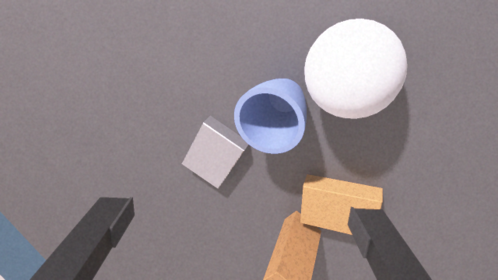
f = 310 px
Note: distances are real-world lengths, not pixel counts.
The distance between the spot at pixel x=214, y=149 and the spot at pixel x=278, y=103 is 8 centimetres.
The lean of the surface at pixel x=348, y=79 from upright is 81°.
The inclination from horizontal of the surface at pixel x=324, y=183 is 90°.
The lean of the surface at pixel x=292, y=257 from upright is 0°.
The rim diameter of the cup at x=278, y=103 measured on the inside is 5 centimetres.
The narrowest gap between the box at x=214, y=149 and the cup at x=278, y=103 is 4 centimetres.
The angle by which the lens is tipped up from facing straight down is 36°.
